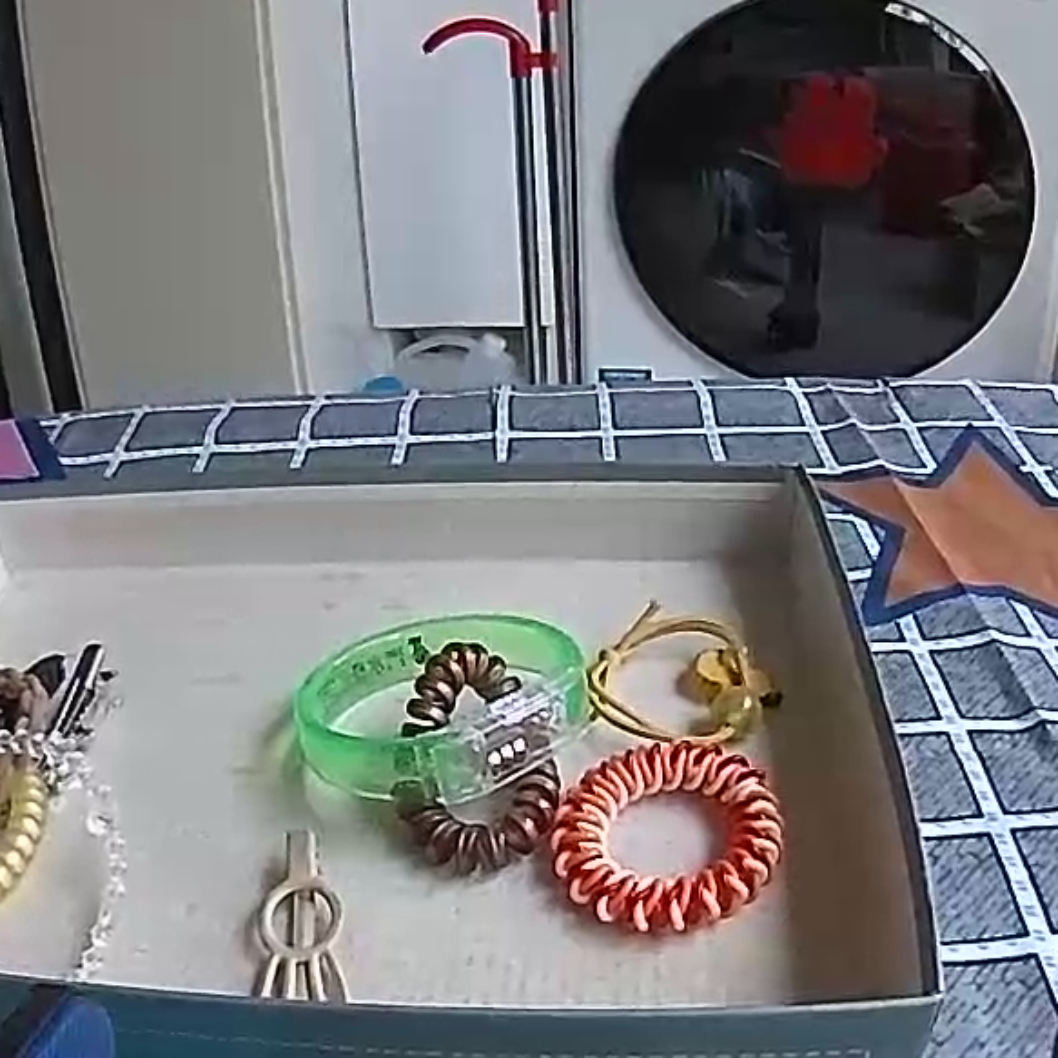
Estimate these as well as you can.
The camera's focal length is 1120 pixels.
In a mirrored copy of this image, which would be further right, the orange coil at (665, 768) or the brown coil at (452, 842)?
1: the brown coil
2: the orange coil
1
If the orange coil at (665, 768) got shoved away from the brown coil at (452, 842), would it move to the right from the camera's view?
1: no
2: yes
2
